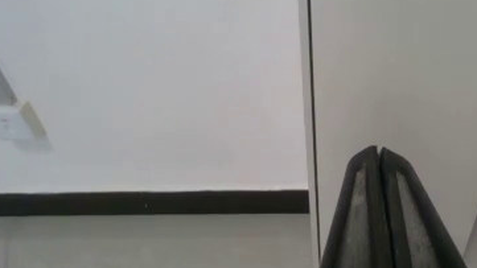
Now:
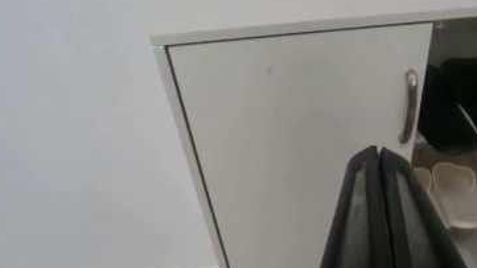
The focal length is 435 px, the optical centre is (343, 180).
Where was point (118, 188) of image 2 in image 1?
[212, 75]
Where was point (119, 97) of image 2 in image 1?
out of view
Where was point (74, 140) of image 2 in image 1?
[181, 12]
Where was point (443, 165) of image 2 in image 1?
out of view
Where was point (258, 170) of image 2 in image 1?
out of view
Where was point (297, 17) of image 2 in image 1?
out of view
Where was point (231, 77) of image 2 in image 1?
out of view
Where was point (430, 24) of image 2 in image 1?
out of view
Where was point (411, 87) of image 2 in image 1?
out of view
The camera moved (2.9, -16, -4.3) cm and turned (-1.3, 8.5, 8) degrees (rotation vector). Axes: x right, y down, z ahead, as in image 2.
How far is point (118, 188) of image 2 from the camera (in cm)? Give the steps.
Match in image 1: (212, 75)
Lens distortion: small
Corrected for the turn = (212, 75) rotated by (1.3, -8.5, -8) degrees = (122, 83)
Shift in y = 83 - 188 = -105 px
Pixels from centre = 83 - 180 = -97 px
Depth = (focal length * move down - pixels from centre * move ahead) / shift = (435 * (-16) - (-97) * (-4.3)) / (-105) = (-6960 - 417.1) / (-105) = -7377.1 / (-105) = 70.3 cm
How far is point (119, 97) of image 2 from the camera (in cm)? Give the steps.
Match in image 1: out of view, so can't triangulate
Depth: about 59.5 cm
